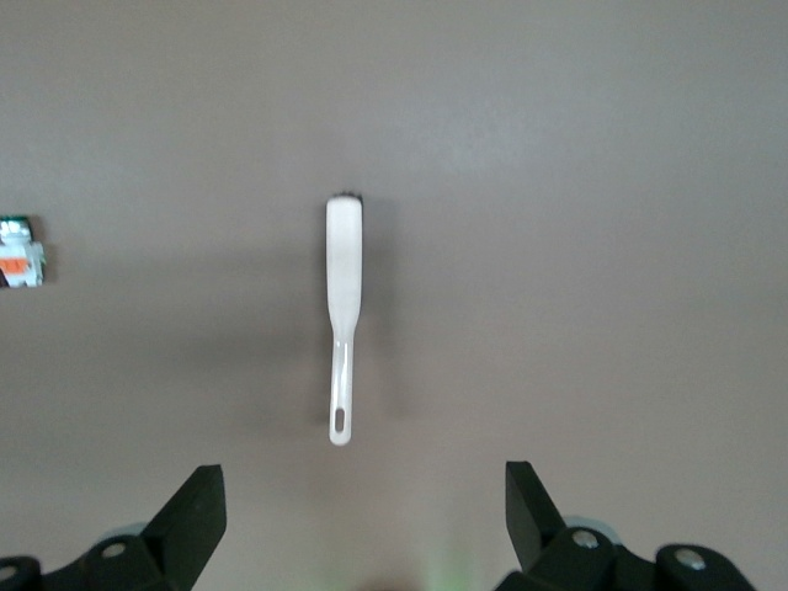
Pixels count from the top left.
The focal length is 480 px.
- approach-axis distance from the jaw tips to the brush handle near <342, 347>: 40 cm
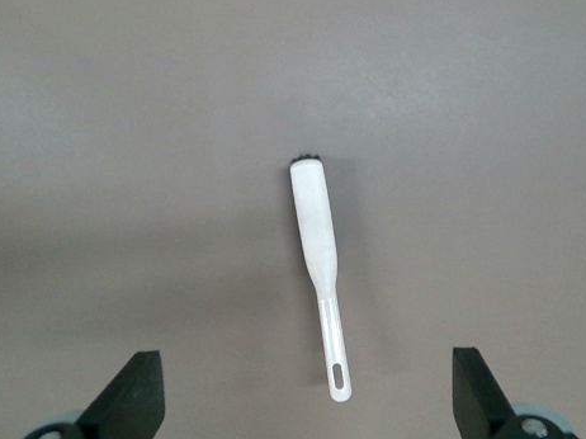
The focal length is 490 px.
- approach-axis distance from the jaw tips to the brush handle near <327, 306>: 41 cm
